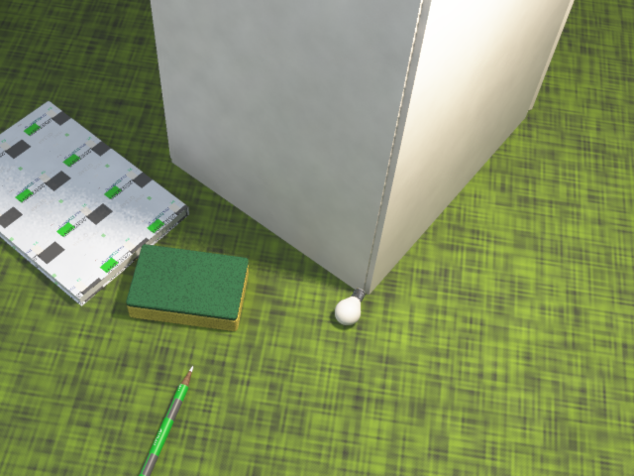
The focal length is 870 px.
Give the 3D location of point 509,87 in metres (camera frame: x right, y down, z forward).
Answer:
(0.193, -0.150, 0.867)

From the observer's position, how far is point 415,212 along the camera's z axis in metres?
0.837

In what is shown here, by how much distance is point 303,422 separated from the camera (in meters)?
0.790

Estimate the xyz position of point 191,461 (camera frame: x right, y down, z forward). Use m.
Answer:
(-0.110, 0.196, 0.764)

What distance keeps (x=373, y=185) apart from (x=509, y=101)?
9.84 inches

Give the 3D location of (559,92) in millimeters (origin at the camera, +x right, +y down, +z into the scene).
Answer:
(292, -175, 1042)

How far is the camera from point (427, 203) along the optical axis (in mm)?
856

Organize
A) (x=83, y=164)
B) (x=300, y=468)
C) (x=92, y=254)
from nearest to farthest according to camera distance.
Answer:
(x=300, y=468) → (x=92, y=254) → (x=83, y=164)

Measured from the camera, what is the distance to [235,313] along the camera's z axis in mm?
816

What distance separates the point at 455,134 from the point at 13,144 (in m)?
0.470

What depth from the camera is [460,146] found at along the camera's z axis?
32.84 inches

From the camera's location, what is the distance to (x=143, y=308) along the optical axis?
32.36 inches

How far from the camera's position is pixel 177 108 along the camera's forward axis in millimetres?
860

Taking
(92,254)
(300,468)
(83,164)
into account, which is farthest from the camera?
(83,164)

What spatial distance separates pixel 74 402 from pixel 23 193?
23.5cm

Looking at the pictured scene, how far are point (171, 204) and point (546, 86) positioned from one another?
0.476 metres

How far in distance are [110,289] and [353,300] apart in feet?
0.782

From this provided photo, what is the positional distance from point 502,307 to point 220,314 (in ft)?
0.927

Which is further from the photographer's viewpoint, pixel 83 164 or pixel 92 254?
pixel 83 164

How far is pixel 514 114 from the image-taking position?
0.957 meters

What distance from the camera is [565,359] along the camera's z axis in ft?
2.761
